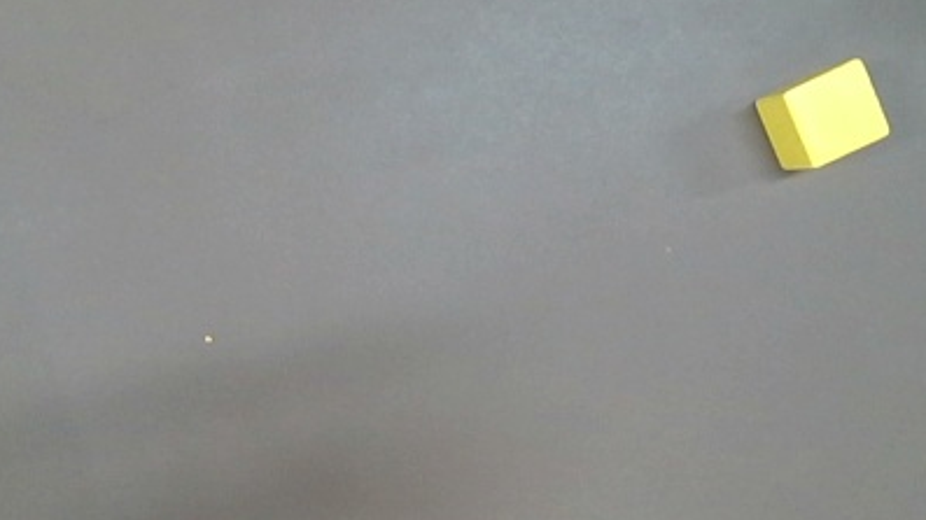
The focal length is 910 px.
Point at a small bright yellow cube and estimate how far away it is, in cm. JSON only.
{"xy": [822, 120], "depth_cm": 53.5}
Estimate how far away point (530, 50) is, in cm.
57.8
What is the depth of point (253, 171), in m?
0.596
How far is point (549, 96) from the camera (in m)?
0.582
